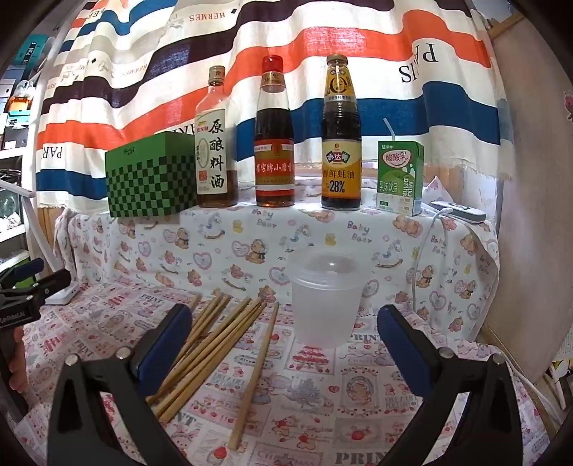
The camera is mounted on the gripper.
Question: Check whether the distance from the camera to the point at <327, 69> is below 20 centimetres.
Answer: no

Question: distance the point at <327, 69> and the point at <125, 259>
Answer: 51.8 centimetres

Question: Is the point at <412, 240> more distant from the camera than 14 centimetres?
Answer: yes

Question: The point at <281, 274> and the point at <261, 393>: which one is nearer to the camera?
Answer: the point at <261, 393>

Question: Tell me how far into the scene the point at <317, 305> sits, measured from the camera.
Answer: 21.6 centimetres

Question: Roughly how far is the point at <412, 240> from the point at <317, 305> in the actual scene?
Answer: 17.0 centimetres

